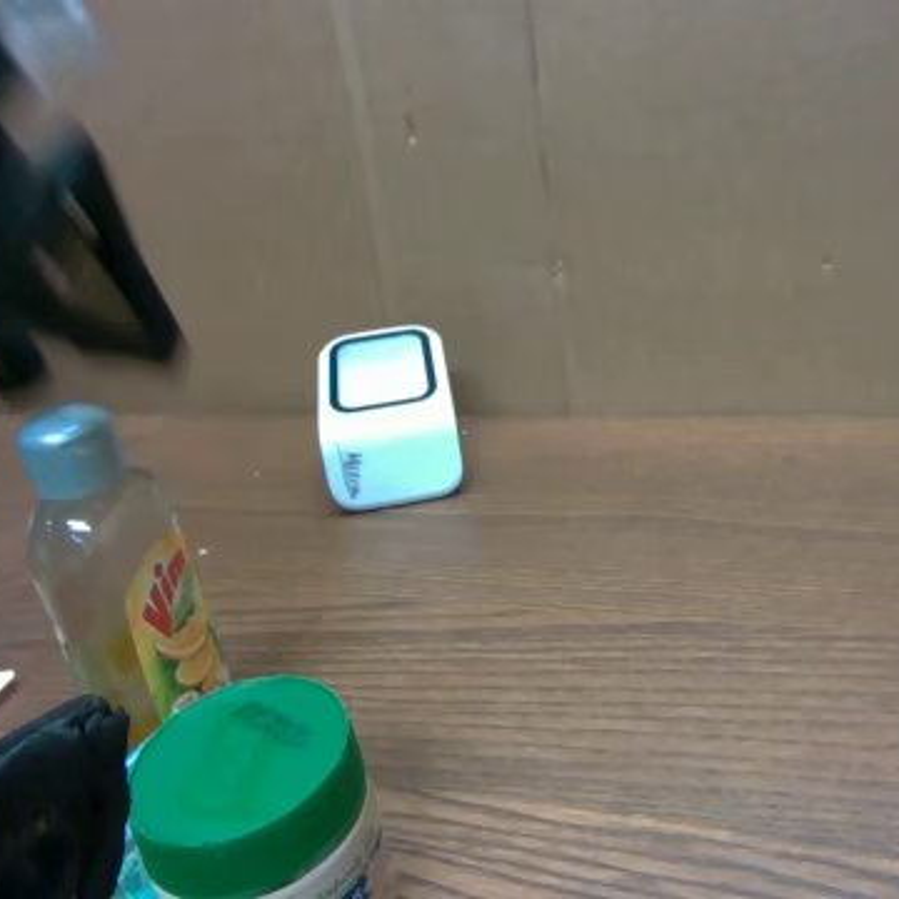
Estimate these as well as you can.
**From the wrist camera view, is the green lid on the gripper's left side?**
Yes.

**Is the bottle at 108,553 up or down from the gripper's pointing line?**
Down.

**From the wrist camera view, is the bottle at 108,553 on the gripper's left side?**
Yes.

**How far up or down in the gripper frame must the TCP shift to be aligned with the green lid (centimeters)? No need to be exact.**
Down 11 centimeters.

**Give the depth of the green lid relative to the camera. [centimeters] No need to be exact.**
Approx. 23 centimeters.

